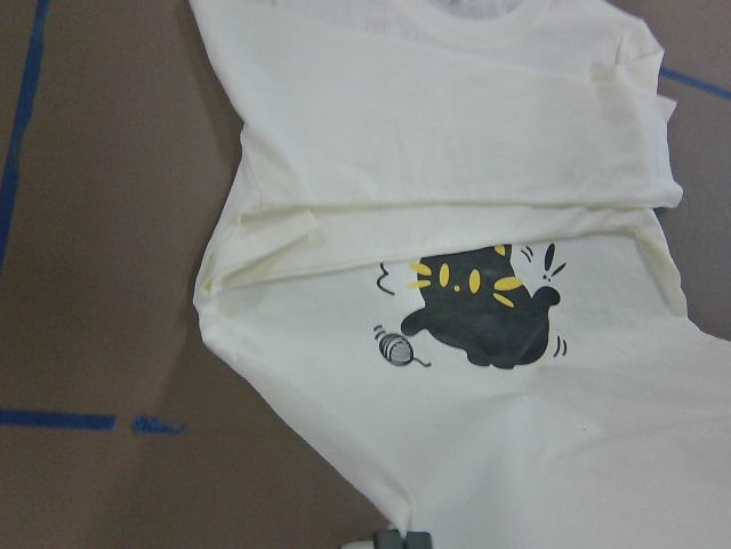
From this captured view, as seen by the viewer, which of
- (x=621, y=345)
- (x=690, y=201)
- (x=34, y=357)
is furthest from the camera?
(x=690, y=201)

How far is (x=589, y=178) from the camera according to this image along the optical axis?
43.3 centimetres

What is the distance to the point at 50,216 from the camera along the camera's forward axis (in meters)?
0.319

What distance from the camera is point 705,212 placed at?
0.460 metres

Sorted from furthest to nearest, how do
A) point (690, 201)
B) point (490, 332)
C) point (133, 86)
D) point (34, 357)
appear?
point (690, 201), point (490, 332), point (133, 86), point (34, 357)

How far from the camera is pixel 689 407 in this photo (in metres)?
0.395

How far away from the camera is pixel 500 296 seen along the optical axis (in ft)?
1.285

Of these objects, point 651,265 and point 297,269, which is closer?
point 297,269

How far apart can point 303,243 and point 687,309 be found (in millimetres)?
318

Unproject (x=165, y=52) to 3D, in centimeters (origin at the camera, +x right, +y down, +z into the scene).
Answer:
(-13.1, -14.7, 34.7)

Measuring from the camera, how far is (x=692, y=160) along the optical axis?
1.561 ft

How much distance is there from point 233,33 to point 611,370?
14.39 inches

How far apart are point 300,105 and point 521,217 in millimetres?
185

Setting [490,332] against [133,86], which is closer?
[133,86]

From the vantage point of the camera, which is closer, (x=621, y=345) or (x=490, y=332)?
(x=490, y=332)

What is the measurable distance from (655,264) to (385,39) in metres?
0.282

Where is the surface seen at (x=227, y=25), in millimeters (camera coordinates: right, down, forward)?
(-91, -165, 348)

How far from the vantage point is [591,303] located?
42.3cm

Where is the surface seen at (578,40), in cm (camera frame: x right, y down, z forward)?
(17.8, -19.9, 44.5)

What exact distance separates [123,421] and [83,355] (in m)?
0.046

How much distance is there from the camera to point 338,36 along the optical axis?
0.374 metres

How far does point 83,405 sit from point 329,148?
0.220 metres

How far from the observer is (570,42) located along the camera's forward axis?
44.3 centimetres
